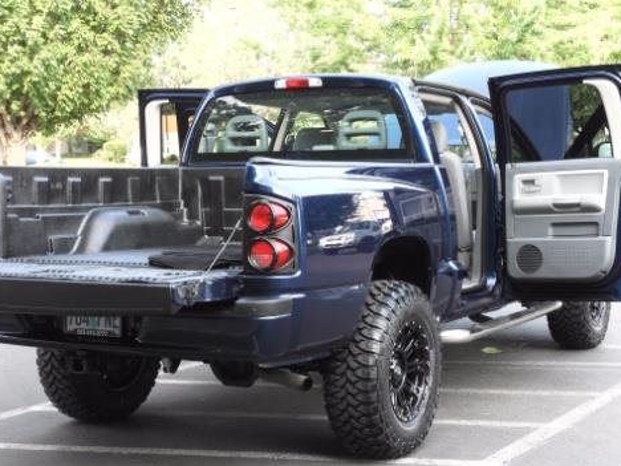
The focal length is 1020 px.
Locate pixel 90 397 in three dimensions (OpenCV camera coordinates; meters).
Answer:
(-1.26, 0.94, 5.84)

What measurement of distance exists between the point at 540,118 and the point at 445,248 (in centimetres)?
817

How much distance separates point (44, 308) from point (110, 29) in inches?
528

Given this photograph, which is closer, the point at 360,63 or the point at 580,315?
the point at 580,315

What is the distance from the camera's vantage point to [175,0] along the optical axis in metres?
18.8

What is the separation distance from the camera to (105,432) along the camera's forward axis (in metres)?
5.78

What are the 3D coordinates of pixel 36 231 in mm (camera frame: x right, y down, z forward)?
(-1433, -7, 5327)

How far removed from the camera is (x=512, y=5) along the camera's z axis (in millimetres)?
21100

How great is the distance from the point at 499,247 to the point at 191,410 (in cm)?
219

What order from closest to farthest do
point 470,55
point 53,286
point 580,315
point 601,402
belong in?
point 53,286 → point 601,402 → point 580,315 → point 470,55

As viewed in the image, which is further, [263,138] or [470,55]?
[470,55]

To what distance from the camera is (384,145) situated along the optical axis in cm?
588

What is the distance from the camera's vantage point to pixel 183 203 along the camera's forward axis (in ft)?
20.8

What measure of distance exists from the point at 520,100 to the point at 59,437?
10.0 m

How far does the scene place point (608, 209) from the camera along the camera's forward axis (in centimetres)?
621

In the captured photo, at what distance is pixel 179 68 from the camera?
49.3 m

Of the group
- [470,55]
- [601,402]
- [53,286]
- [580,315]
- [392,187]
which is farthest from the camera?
[470,55]

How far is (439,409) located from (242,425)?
1226mm

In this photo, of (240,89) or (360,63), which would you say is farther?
(360,63)

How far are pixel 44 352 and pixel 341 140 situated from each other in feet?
6.89

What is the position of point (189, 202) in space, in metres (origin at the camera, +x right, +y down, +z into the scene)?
(-0.75, -0.19, 6.33)

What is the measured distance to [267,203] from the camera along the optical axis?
4396 mm

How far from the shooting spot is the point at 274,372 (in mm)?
4926
